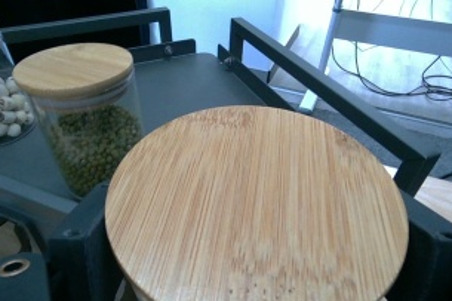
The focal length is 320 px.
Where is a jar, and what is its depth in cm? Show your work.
Position in the image: (74, 77)
Edges: (43, 132), (136, 86)
Apparent span = √((136 - 43)² + (132 - 86)²) = 104 px
Actual span ≈ 6.1 cm
Depth = focal length · actual span / apparent span = 320 · 6.1 / 104 = 18.8 cm
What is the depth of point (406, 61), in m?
2.00
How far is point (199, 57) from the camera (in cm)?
39.8
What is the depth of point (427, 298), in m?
0.07
